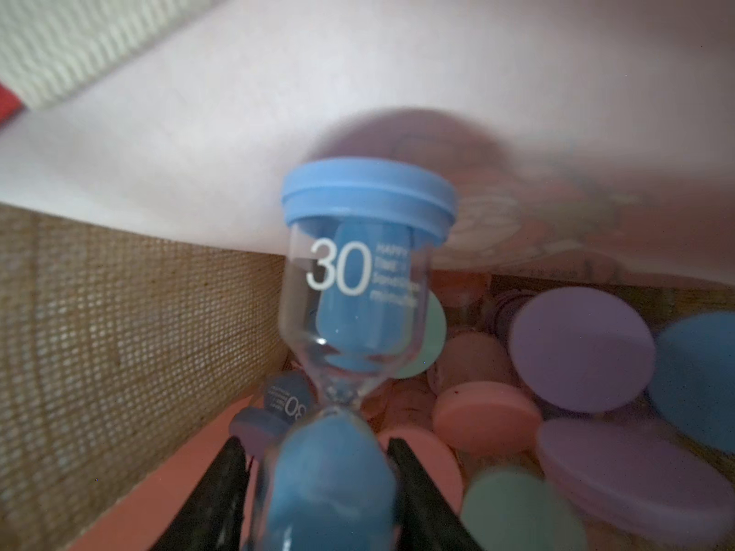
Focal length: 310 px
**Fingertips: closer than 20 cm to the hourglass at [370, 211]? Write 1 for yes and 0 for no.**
1

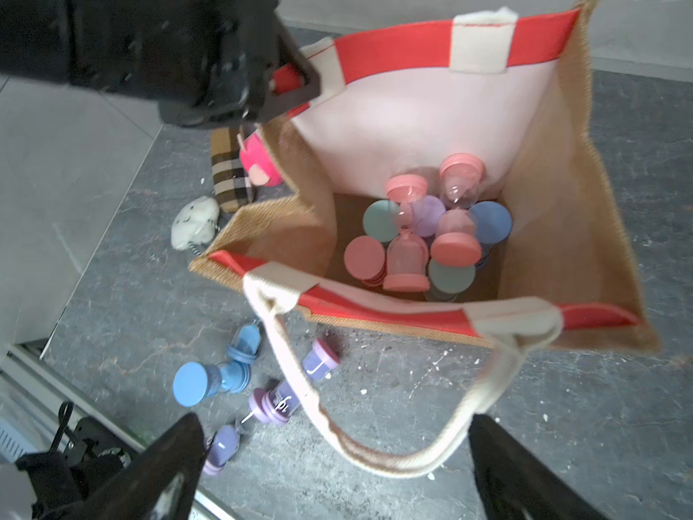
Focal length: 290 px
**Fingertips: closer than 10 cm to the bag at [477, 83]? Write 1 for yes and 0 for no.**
0

